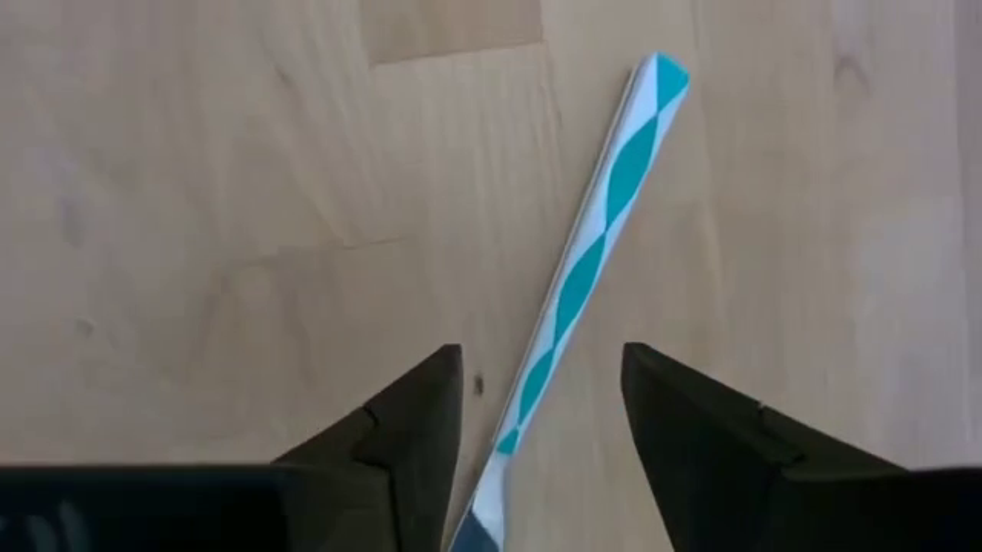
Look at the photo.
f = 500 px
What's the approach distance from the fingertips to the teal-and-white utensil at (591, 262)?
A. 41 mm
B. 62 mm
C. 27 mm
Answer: A
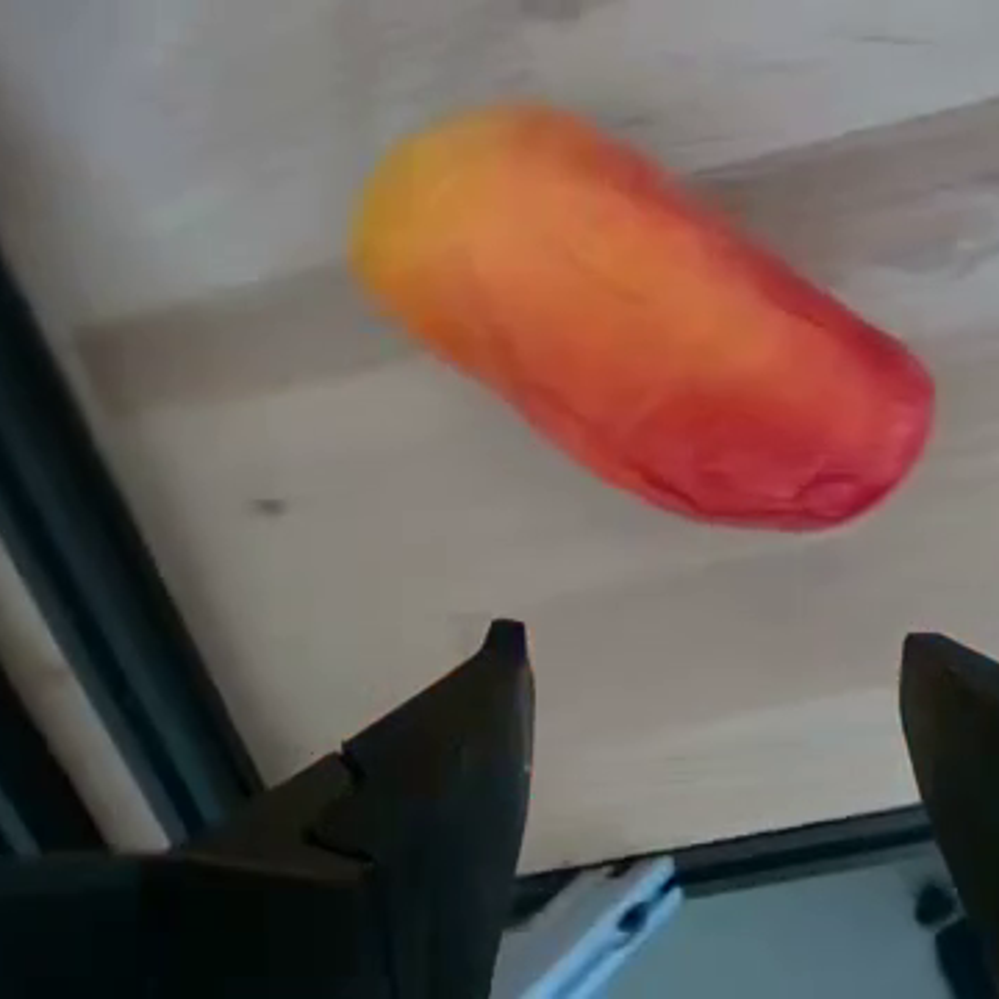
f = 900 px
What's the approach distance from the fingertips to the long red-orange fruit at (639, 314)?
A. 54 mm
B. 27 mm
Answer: A
